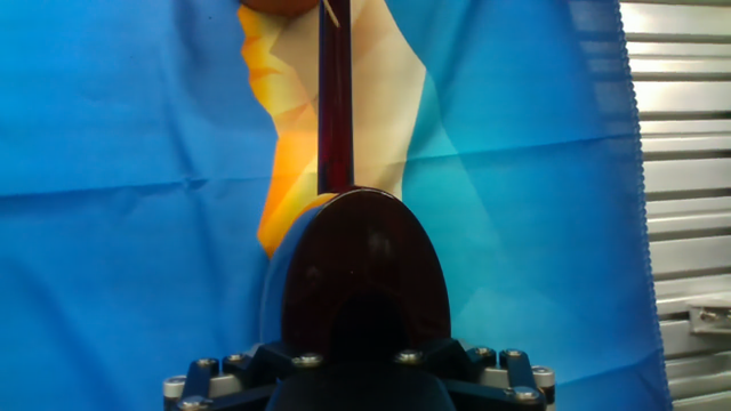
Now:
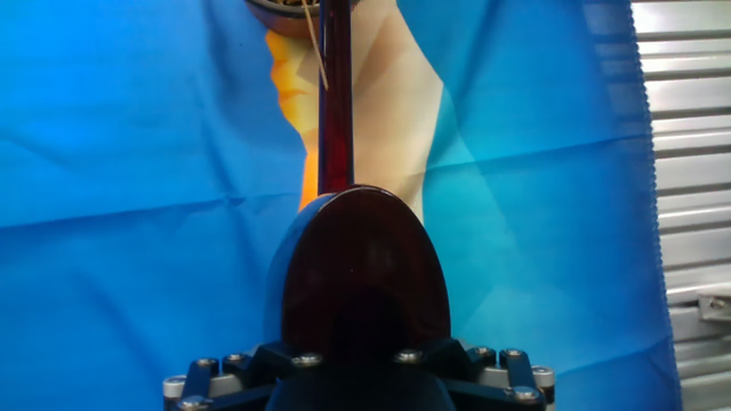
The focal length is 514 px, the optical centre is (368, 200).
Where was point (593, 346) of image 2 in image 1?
[581, 357]
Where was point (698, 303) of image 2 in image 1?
[688, 314]
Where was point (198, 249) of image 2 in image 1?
[151, 236]
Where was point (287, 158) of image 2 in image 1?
[256, 140]
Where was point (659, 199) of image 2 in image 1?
[648, 203]
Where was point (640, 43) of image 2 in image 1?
[628, 42]
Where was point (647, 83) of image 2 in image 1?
[634, 82]
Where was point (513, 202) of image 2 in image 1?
[497, 199]
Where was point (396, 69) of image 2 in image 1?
[377, 53]
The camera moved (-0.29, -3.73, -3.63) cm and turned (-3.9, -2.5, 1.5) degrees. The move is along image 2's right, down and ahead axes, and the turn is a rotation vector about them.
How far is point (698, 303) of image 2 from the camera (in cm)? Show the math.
In image 1: (688, 314)
Lens distortion: small
With the camera's turn undone = (688, 314) rotated by (3.9, 2.5, -1.5) degrees = (718, 272)
Disparity in y = 272 − 303 = -31 px
Pixels from centre = 272 − 200 = 72 px
Depth = (focal length × move down − pixels from centre × move ahead) / disparity = (514 × (-3.73) − 72 × (-3.63)) / (-31) = (-1917.22 − (-261.36)) / (-31) = -1655.86 / (-31) = 53.4 cm
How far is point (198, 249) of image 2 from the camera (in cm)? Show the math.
In image 1: (151, 236)
Lens distortion: small
With the camera's turn undone = (151, 236) rotated by (3.9, 2.5, -1.5) degrees = (178, 206)
Disparity in y = 206 − 249 = -43 px
Pixels from centre = 206 − 200 = 6 px
Depth = (focal length × move down − pixels from centre × move ahead) / disparity = (514 × (-3.73) − 6 × (-3.63)) / (-43) = (-1917.22 − (-21.78)) / (-43) = -1895.44 / (-43) = 44.1 cm
